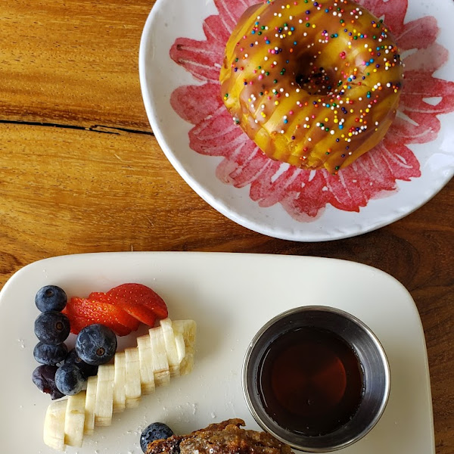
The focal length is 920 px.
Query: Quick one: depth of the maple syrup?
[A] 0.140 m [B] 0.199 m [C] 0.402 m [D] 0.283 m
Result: [C] 0.402 m
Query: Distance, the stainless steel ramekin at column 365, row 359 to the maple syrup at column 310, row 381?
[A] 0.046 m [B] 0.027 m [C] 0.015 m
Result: [B] 0.027 m
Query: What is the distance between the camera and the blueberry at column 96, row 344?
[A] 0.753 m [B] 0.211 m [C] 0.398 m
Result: [C] 0.398 m
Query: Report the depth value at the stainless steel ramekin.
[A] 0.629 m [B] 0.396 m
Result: [B] 0.396 m
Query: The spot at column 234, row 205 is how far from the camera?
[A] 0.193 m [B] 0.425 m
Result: [B] 0.425 m
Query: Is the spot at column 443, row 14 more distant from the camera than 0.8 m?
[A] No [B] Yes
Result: [A] No
